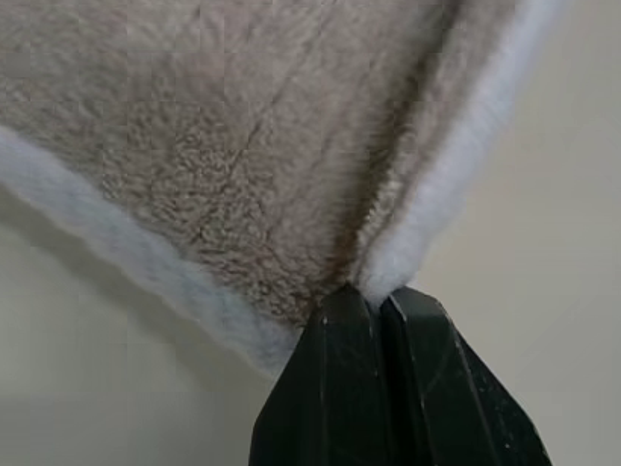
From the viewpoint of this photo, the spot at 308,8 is 10 centimetres away.
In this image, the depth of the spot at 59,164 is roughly 10 centimetres.
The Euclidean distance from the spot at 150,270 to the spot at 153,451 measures 3 centimetres.
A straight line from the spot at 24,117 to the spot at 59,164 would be 1 centimetre long.
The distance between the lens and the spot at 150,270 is 10 centimetres.
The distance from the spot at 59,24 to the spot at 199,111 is 3 centimetres.
